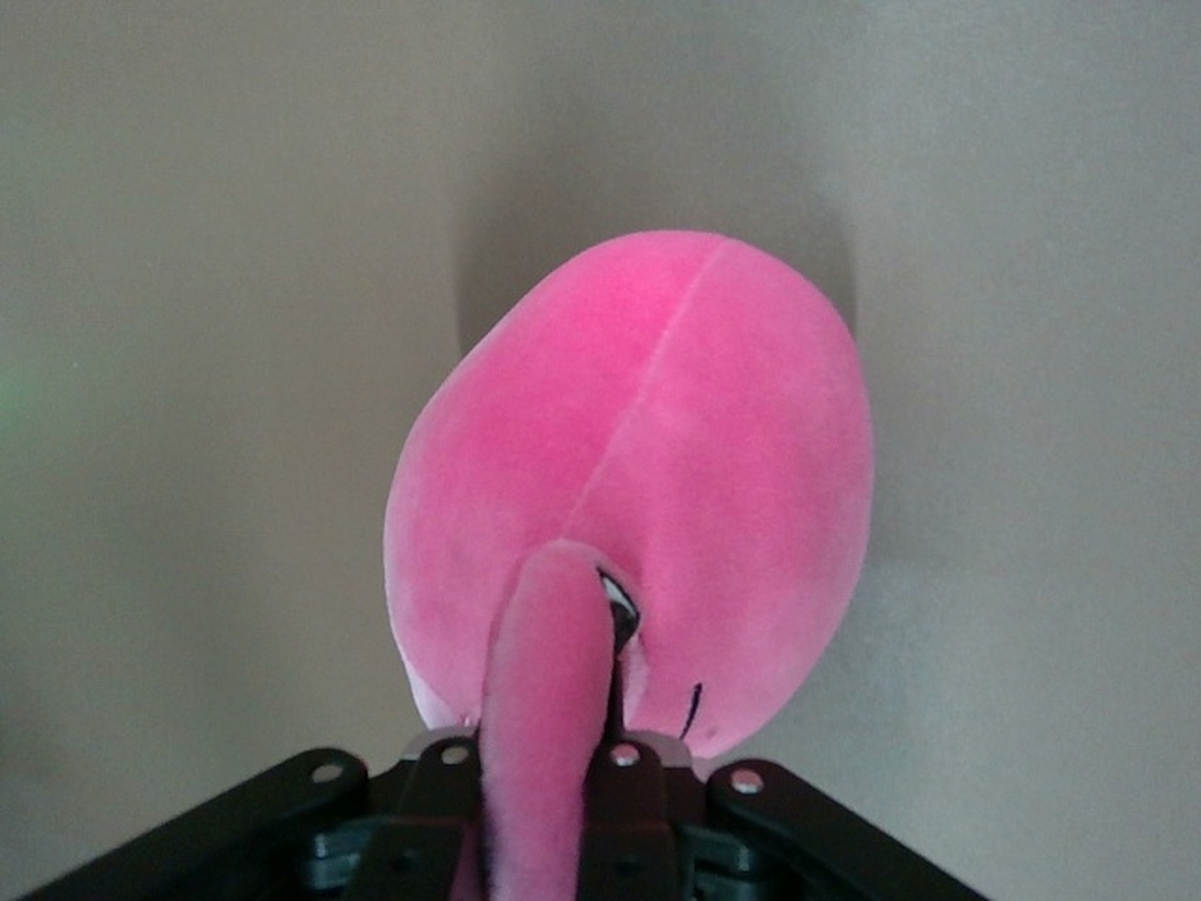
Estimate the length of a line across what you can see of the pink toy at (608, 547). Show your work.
Real span ≈ 11.5 cm
Edge pixels: (445, 384), (772, 712)
Apparent span = √((772 - 445)² + (712 - 384)²) = 463 px
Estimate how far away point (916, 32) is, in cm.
21.4
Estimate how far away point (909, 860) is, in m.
0.094
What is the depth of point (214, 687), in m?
0.441
